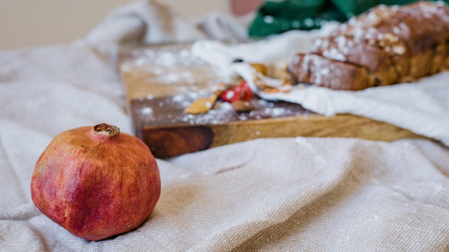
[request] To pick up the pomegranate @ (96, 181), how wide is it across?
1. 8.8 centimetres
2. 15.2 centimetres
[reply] 1
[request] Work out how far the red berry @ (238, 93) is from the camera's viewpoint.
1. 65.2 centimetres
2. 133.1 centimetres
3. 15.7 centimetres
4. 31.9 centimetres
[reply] 1
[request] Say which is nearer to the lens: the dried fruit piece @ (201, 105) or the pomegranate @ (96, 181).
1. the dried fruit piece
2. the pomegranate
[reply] 2
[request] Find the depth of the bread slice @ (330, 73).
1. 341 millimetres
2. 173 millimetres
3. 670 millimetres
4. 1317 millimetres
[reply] 3
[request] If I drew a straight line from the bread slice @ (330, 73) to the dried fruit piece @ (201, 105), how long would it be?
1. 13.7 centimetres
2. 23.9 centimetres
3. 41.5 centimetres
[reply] 1
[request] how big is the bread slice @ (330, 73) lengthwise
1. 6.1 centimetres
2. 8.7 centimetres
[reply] 2
